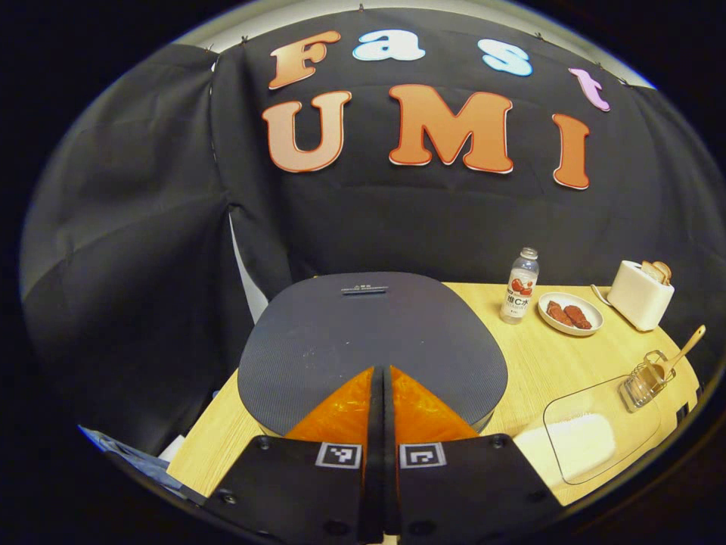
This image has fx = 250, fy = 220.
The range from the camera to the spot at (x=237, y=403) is 31.4 cm.
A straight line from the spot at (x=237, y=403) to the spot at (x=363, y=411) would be 35.5 cm long.
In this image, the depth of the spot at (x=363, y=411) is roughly 9.6 cm.
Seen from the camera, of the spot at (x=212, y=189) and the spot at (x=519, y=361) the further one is the spot at (x=212, y=189).
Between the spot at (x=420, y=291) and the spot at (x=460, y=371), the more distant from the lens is the spot at (x=420, y=291).
